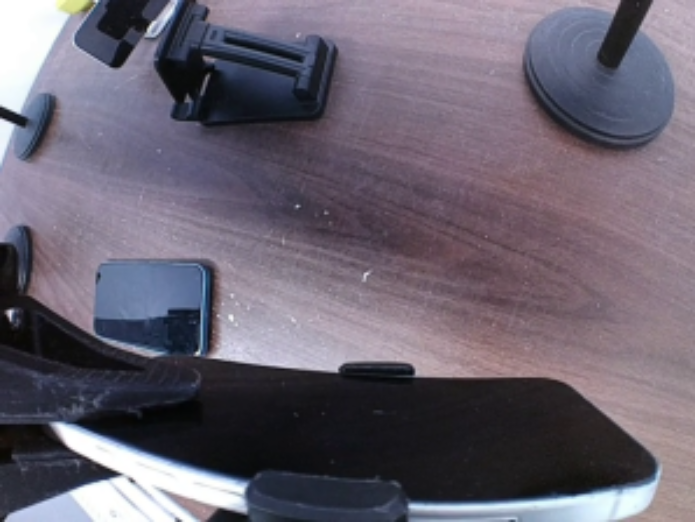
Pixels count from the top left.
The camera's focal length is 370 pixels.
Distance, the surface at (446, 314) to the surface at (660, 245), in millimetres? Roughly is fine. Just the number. 146
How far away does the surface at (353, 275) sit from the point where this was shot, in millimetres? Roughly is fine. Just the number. 227
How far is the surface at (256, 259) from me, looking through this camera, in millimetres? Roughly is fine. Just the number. 249
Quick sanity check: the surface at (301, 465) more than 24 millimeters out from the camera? yes
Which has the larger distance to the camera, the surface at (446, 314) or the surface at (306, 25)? surface at (306, 25)
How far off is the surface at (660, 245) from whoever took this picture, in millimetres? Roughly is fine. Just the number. 173
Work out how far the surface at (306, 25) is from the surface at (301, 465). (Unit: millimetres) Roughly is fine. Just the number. 311
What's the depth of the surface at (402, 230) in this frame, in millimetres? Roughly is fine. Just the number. 222
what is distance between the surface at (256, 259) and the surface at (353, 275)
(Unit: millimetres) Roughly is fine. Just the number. 71
